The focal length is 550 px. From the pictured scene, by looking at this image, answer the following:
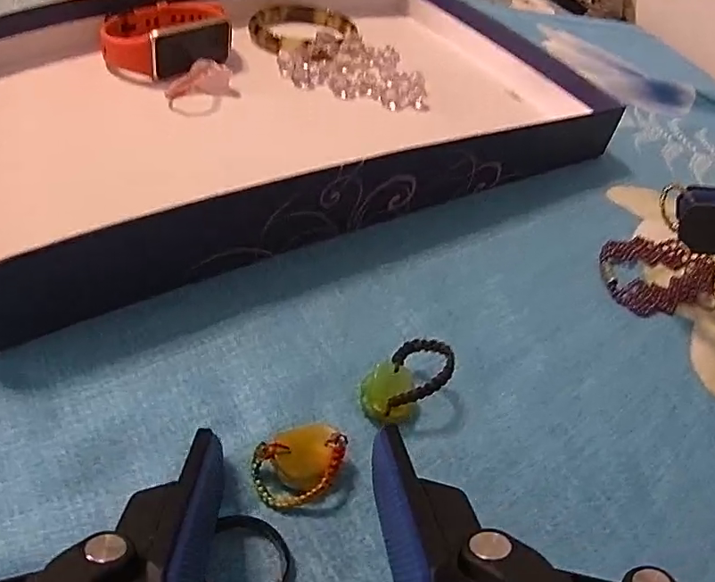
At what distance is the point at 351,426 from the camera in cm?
13.9

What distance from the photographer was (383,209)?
188mm

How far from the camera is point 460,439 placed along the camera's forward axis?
0.143m

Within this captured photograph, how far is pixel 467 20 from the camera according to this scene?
0.313 meters

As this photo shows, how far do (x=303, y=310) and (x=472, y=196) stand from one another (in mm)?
94

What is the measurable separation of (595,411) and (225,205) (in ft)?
0.416

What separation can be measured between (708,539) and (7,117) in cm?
31.1

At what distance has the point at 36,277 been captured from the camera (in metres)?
0.120

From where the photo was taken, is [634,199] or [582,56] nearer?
[634,199]

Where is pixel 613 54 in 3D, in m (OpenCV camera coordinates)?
(0.229, -0.205, 0.412)

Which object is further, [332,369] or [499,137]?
[499,137]

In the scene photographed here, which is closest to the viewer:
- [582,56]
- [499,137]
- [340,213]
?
[340,213]

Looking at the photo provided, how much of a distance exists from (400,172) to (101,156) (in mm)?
113

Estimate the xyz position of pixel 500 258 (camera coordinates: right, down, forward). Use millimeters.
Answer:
(52, -12, 196)

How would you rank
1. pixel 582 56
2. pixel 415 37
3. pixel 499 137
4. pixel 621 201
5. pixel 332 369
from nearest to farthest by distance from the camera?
pixel 332 369 < pixel 499 137 < pixel 621 201 < pixel 415 37 < pixel 582 56

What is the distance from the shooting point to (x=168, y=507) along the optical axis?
0.282 feet

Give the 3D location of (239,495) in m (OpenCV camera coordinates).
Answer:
(-0.027, 0.048, 0.120)

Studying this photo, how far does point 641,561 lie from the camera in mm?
127

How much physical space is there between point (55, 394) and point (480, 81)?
10.65 inches

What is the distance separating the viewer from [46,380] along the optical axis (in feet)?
0.415

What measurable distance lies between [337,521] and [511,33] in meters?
0.284

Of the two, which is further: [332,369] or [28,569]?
[332,369]

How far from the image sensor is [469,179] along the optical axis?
20.8cm
